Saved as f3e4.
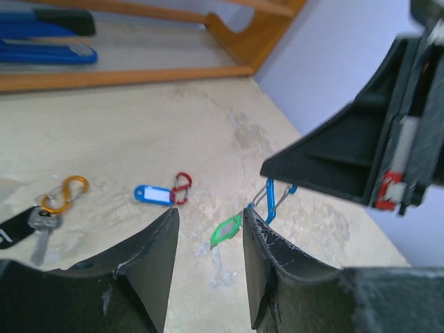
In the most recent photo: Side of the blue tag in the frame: left.
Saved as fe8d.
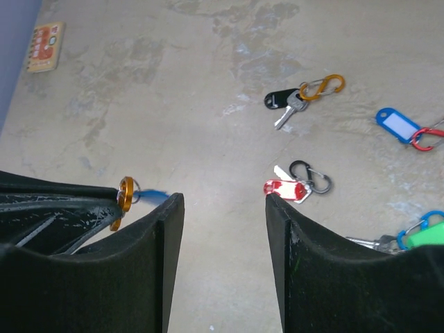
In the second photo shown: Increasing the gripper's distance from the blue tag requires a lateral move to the left.
